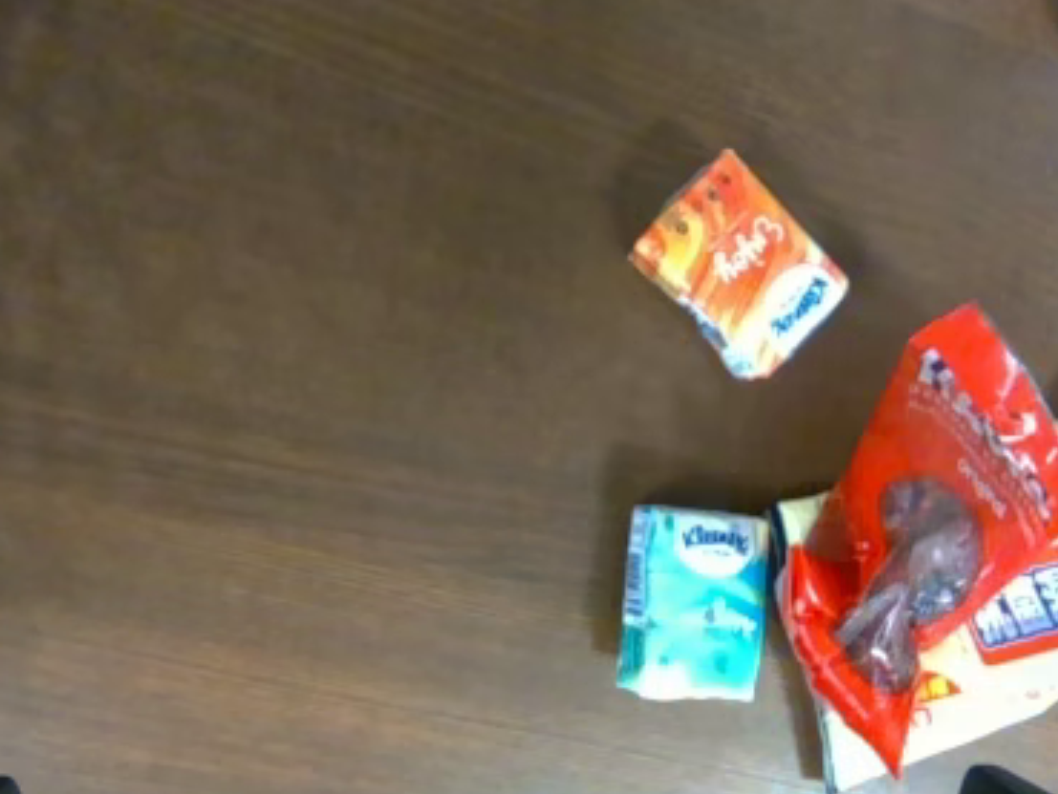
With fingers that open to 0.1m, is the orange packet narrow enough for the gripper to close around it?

Yes.

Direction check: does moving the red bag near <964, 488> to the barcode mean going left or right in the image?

Left.

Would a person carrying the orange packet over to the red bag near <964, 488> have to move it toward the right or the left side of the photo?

Right.

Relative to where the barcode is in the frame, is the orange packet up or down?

Up.

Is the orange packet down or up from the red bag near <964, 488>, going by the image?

Up.

